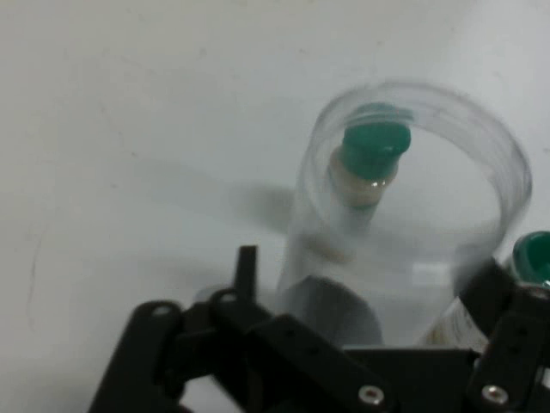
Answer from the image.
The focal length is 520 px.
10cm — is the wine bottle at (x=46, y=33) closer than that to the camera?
I don't see any wine bottle in this image.

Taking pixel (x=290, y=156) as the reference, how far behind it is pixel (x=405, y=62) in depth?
~8.0cm.

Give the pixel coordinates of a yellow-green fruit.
I can't find the yellow-green fruit in this picture.

